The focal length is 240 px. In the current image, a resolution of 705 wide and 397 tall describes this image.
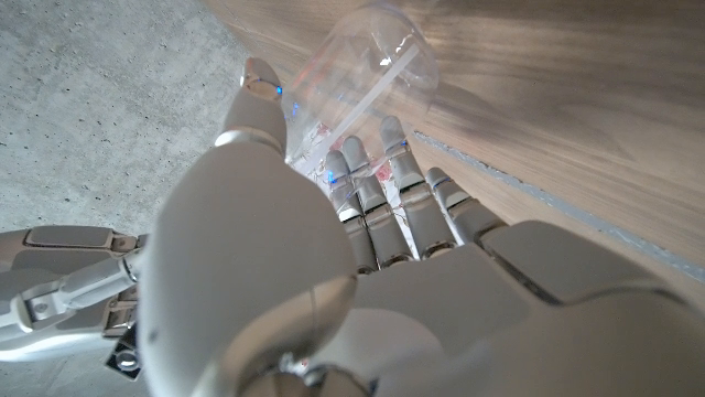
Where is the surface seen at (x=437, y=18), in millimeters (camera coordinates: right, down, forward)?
(47, -89, 127)

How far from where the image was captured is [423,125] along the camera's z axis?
0.811 ft

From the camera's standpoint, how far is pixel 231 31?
611mm

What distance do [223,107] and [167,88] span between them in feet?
0.443

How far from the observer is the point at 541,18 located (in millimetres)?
93

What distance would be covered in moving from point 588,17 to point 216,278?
13.1 centimetres

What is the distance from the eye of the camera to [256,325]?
0.136ft

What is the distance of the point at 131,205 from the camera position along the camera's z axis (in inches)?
29.01

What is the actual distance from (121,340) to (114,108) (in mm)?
668

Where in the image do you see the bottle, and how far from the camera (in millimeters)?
(375, 66), 140 millimeters

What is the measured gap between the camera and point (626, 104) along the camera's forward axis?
3.78 inches

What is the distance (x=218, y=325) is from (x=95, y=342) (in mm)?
224

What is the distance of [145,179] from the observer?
2.374ft

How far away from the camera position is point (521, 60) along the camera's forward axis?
0.112 metres

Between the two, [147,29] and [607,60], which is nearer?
[607,60]

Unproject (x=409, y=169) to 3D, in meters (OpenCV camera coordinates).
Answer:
(0.034, -0.018, 0.136)

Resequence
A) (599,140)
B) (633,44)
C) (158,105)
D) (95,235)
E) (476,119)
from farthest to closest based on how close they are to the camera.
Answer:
(158,105) → (95,235) → (476,119) → (599,140) → (633,44)

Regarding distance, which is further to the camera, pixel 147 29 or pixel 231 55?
pixel 231 55
